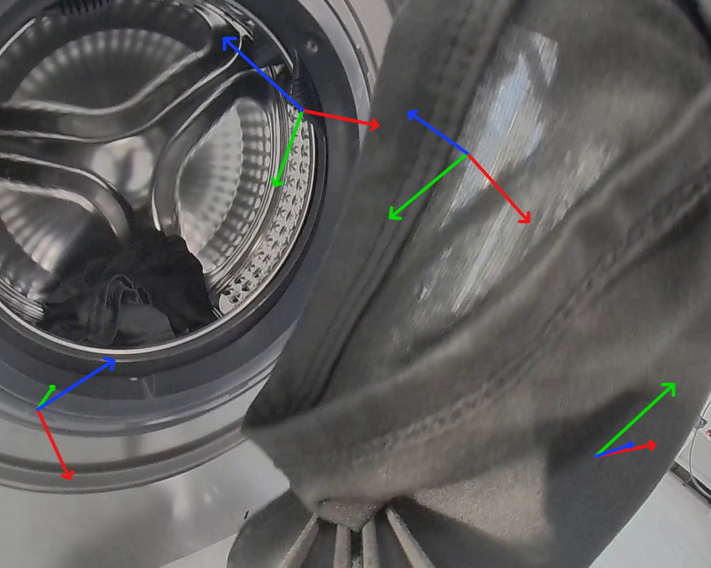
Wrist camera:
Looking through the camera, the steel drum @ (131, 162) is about 31.7cm away.
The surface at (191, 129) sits 36.2cm from the camera.
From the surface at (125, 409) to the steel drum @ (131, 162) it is 31.4cm.
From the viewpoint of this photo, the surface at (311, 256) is 28.8cm away.
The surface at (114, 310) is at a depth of 23.9cm.
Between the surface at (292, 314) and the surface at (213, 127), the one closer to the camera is the surface at (292, 314).
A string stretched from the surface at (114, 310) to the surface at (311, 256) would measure 20.3cm.
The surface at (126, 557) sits 18.5cm from the camera.
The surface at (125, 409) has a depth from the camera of 16.8cm.
